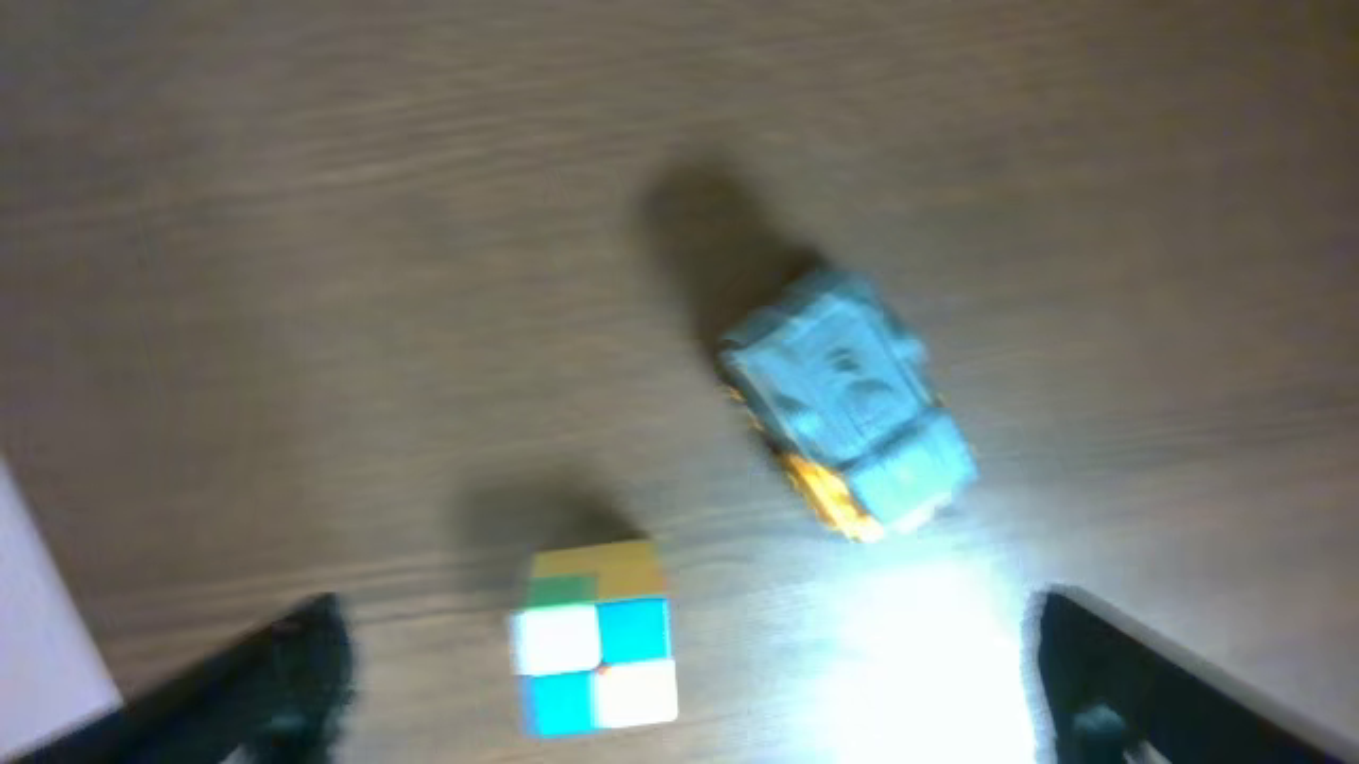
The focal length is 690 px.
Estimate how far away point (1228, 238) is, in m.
0.292
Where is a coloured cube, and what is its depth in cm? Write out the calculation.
Pixel: (591, 622)
Endpoints: (513, 648), (667, 629)
Size in the image = √((667 - 513)² + (648 - 629)²) = 155 px
Actual size ≈ 5.3 cm
Distance = focal length × actual size / size in the image = 690 × 5.3 / 155 = 23.6 cm
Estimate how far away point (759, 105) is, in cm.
26.2
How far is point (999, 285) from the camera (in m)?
0.285
